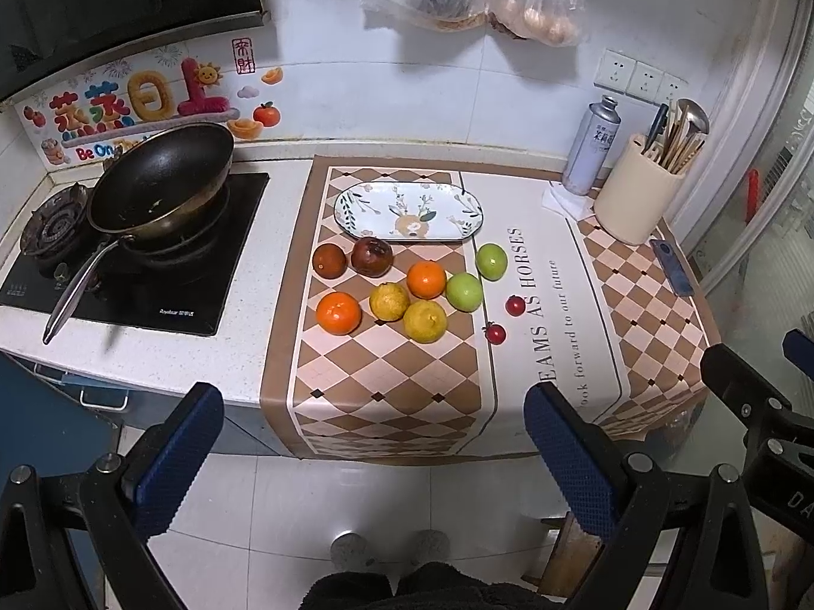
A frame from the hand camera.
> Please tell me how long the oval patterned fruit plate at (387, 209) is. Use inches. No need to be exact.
roughly 11 inches
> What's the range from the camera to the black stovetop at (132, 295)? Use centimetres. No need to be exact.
roughly 57 centimetres
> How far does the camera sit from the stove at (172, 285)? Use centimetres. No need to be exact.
roughly 59 centimetres
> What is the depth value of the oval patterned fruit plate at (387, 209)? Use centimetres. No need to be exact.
roughly 70 centimetres
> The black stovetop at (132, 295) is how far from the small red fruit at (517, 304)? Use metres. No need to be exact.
roughly 0.68 metres
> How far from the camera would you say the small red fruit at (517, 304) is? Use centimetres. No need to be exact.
roughly 55 centimetres
